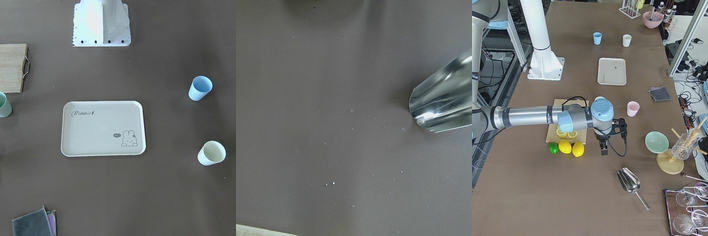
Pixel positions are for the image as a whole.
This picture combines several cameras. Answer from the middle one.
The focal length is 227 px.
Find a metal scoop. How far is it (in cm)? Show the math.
Location: (460, 91)
Edges: (452, 60), (467, 126)
Size in pixels = sqrt((467 - 452)^2 + (126 - 60)^2) = 68 px
True size: about 9.3 cm
Distance = focal length * true size / size in pixels = 227 * 9.3 / 68 = 31.0 cm
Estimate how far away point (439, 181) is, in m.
0.33
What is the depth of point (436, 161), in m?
0.33
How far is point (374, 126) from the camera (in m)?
0.34
